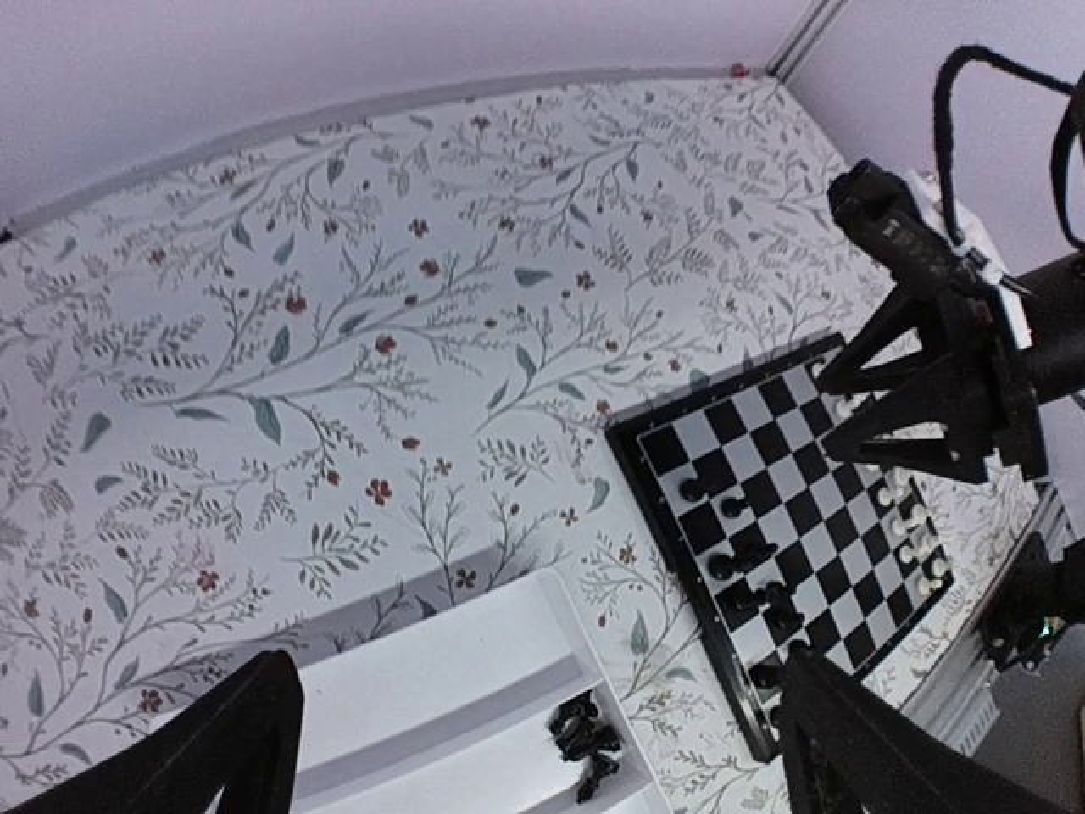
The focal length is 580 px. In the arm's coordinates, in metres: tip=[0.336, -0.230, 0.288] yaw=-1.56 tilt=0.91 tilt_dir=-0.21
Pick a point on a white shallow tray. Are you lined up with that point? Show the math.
White shallow tray: at (424, 721)
Spot straight below the gripper: (423, 657)
Offset right in the picture ≈ 0.001 m
Offset up in the picture ≈ -0.042 m
Picture right, in the arm's axes = (cos(yaw), sin(yaw)) = (cos(-1.56), sin(-1.56)) = (0.011, -1.000)
Picture up, in the arm's axes = (-sin(yaw), cos(yaw)) = (1.000, 0.011)
Move = offset right * picture right + offset up * picture up = 0.001 * (0.011, -1.000) + (-0.042) * (1.000, 0.011) = (-0.042, -0.001) m
Goal = tip + move = (0.336, -0.230) + (-0.042, -0.001) = (0.294, -0.231) m
Length of the move = sqrt((-0.042)^2 + (-0.001)^2) = 0.042 m
Lined up (within 0.02 m)? 0.042 >= 0.02, so no
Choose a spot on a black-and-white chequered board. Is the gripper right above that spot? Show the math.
Black-and-white chequered board: at (743, 433)
Spot straight below the gripper: (423, 657)
Offset right in the picture ≈ 0.235 m
Offset up in the picture ≈ 0.163 m
Picture right, in the arm's axes = (cos(yaw), sin(yaw)) = (cos(-1.56), sin(-1.56)) = (0.011, -1.000)
Picture up, in the arm's axes = (-sin(yaw), cos(yaw)) = (1.000, 0.011)
Move = offset right * picture right + offset up * picture up = 0.235 * (0.011, -1.000) + 0.163 * (1.000, 0.011) = (0.166, -0.233) m
Goal = tip + move = (0.336, -0.230) + (0.166, -0.233) = (0.502, -0.463) m
Length of the move = sqrt(0.166^2 + (-0.233)^2) = 0.286 m
Lined up (within 0.02 m)? 0.286 >= 0.02, so no
